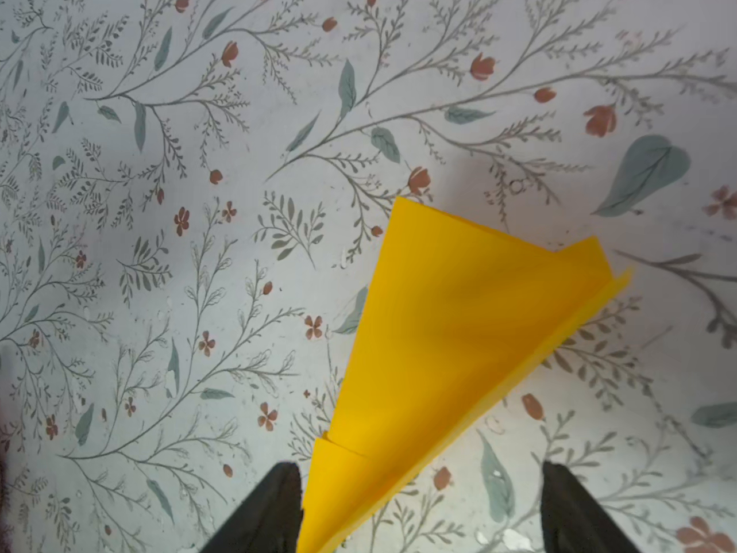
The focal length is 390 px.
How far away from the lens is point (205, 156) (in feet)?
0.865

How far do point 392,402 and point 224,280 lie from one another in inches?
5.61

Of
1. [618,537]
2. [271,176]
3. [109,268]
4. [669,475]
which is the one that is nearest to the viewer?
[618,537]

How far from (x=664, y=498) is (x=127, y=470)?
31.0 centimetres

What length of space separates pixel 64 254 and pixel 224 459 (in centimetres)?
23.7

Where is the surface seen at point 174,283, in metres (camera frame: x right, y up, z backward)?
(-0.123, -0.003, -0.272)

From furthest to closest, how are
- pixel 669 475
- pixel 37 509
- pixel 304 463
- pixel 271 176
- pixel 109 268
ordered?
pixel 37 509 → pixel 109 268 → pixel 271 176 → pixel 304 463 → pixel 669 475

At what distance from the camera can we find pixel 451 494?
15.9 cm

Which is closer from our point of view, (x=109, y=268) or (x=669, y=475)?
(x=669, y=475)

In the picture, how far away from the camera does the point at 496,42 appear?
158 mm

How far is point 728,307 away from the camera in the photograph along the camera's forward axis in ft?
0.358

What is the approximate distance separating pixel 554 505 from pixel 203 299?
0.226m

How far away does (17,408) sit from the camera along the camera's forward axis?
382mm

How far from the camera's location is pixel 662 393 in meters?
0.118

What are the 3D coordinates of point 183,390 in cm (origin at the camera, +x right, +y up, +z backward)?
(-11.1, -6.5, -26.0)

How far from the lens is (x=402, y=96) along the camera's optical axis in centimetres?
18.3

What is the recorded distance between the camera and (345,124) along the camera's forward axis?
0.201 meters

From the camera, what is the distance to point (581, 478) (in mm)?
131

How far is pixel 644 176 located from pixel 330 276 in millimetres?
143

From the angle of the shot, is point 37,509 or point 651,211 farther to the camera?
point 37,509

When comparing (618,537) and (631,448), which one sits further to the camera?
(631,448)

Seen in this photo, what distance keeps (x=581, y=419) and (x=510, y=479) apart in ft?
0.118

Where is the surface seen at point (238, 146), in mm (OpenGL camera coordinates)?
(-77, 75, -247)
